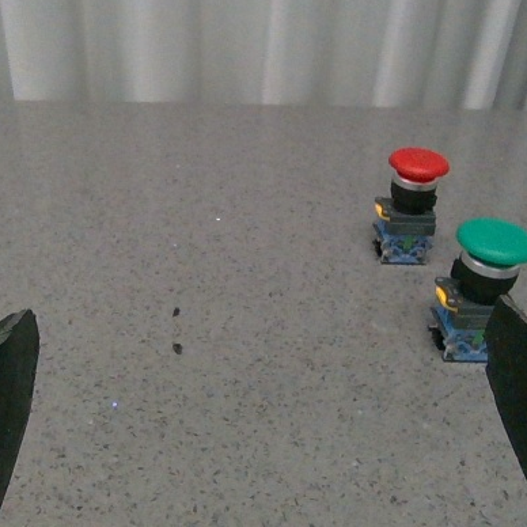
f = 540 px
Could you estimate how far the green-capped button at (478, 287) is from the fingertips of the gripper?
[A] 11.5cm
[B] 22.2cm
[C] 42.9cm
B
How far are the fingers' ends from the red-capped button at (412, 205)?
[A] 17.1cm
[B] 29.1cm
B
